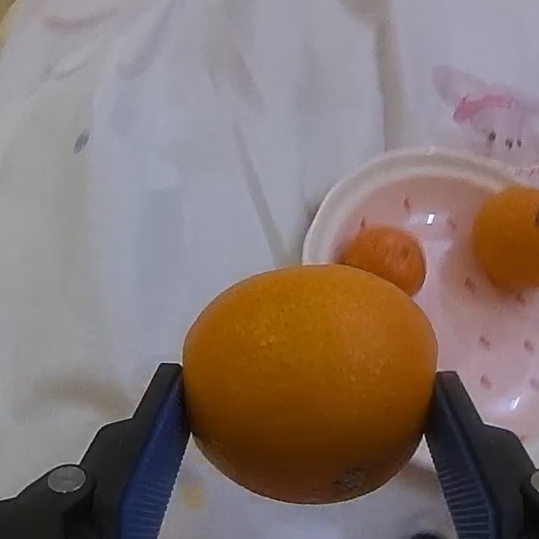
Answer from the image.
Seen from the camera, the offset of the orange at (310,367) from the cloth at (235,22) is 5.2 cm to the right, 18.4 cm down and 25.2 cm back.
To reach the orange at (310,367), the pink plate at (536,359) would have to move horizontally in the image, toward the left.
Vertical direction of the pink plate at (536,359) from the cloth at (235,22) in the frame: down
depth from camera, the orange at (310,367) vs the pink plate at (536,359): closer
